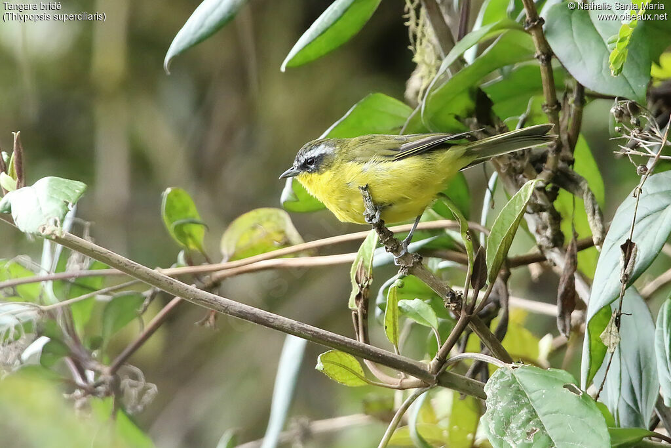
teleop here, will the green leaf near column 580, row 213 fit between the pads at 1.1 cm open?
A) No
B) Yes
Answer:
A
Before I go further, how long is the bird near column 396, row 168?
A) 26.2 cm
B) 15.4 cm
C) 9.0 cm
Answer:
B
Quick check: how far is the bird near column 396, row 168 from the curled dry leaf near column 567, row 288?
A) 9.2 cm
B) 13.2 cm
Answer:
B
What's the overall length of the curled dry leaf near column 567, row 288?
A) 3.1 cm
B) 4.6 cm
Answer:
B
